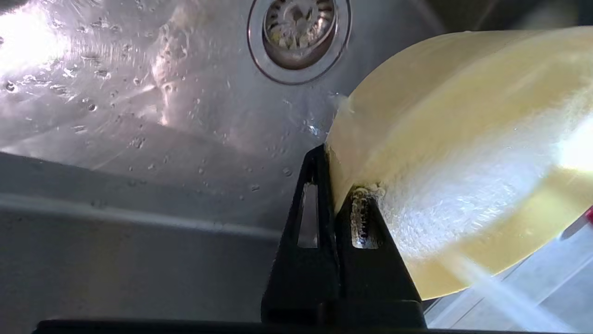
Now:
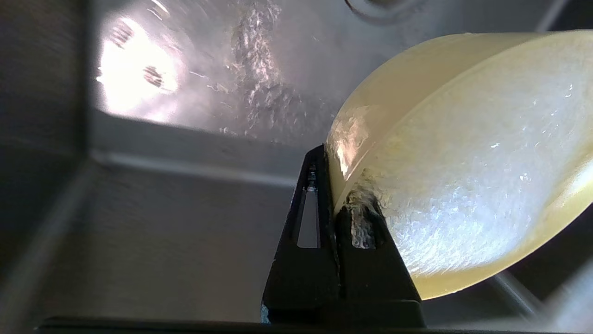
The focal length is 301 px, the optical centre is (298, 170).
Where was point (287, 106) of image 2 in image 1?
[187, 153]
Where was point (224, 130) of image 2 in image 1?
[112, 171]
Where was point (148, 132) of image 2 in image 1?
[7, 169]
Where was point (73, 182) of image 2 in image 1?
out of view
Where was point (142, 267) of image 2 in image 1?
out of view
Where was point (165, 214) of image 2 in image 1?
[18, 272]
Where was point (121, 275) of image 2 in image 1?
out of view
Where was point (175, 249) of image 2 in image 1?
[25, 321]
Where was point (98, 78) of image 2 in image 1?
out of view
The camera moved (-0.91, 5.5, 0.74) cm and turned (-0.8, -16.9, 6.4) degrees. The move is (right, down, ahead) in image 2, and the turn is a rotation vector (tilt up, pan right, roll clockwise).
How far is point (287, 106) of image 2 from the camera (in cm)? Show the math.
In image 1: (187, 153)
Lens distortion: small
Corrected for the turn = (187, 153) rotated by (0.8, 16.9, -6.4) degrees = (279, 157)
Shift in y = 157 - 106 = 51 px
Pixels from centre = 157 - 170 = -13 px
Depth = (focal length * move down - pixels from centre * move ahead) / shift = (301 * 5.5 - (-13) * 0.74) / 51 = (1655.5 - (-9.62)) / 51 = 1665.12 / 51 = 32.6 cm
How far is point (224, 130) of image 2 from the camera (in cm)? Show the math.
In image 1: (112, 171)
Lens distortion: small
Corrected for the turn = (112, 171) rotated by (0.8, 16.9, -6.4) degrees = (219, 181)
Shift in y = 181 - 130 = 51 px
Pixels from centre = 181 - 170 = 11 px
Depth = (focal length * move down - pixels from centre * move ahead) / shift = (301 * 5.5 - 11 * 0.74) / 51 = (1655.5 - 8.14) / 51 = 1647.36 / 51 = 32.3 cm
